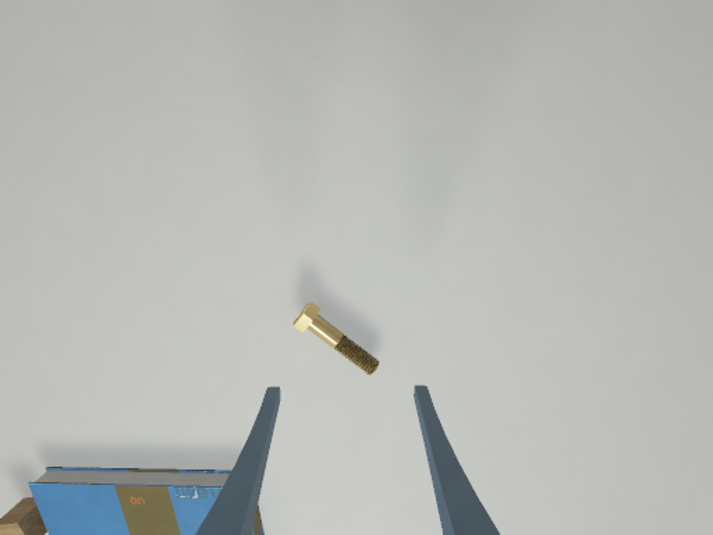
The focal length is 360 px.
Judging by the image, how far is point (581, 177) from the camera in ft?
0.55

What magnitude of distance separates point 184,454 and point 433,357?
17.7 centimetres

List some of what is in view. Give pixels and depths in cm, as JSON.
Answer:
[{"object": "bolt", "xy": [334, 339], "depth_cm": 19.0}, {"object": "cube", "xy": [22, 520], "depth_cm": 24.6}]

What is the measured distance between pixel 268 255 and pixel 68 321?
13.6cm

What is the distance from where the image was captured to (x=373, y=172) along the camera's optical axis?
0.581 feet

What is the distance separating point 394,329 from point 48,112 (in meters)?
0.21

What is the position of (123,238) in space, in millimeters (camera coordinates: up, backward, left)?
(16, -202, 130)

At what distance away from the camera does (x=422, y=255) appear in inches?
7.30

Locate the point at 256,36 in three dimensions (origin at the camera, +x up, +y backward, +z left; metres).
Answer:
(0.106, -0.167, 0.046)

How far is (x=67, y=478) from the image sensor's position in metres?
0.25

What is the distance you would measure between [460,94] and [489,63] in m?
0.02

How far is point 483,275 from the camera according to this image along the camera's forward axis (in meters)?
0.18

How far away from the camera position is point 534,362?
0.19 meters

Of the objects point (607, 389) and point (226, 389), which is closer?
point (607, 389)

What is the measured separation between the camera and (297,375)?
213 mm

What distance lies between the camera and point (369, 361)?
193 millimetres

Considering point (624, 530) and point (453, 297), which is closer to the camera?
point (453, 297)

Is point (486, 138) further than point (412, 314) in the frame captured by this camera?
No
